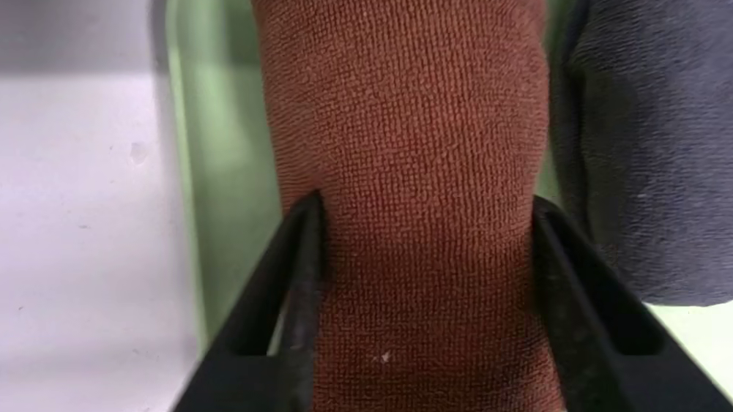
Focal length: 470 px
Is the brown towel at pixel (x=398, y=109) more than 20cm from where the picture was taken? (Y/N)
N
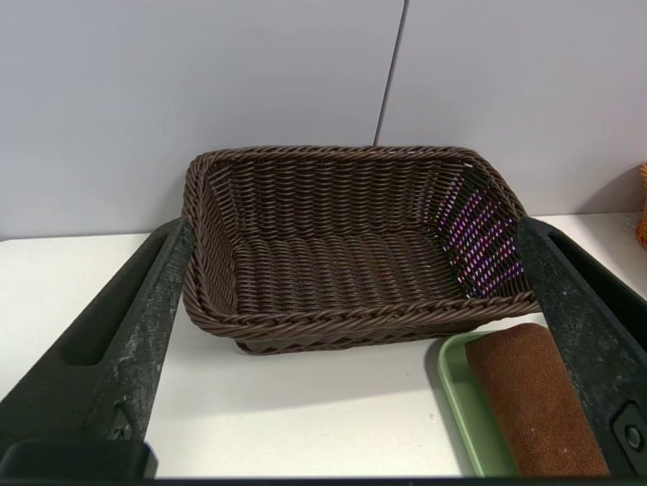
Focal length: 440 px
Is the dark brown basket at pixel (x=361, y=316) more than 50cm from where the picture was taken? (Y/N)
N
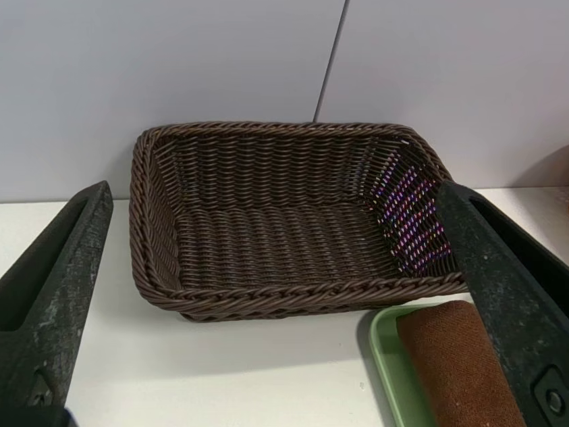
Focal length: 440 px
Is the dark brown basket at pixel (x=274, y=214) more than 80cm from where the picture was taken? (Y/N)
N
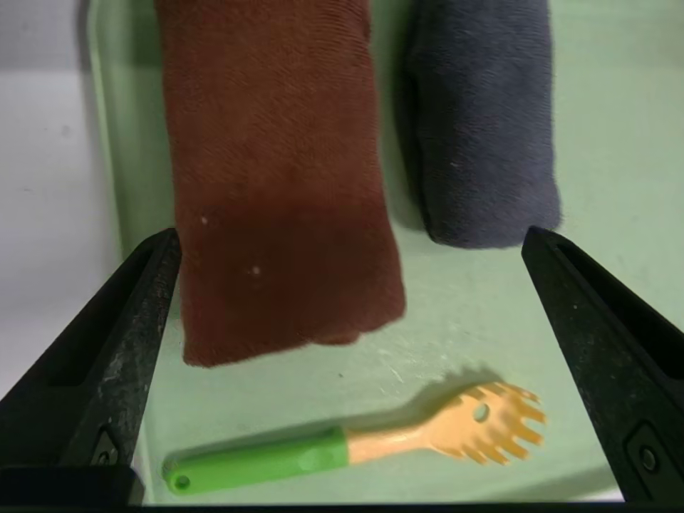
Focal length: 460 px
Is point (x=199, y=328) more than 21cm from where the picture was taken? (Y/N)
N
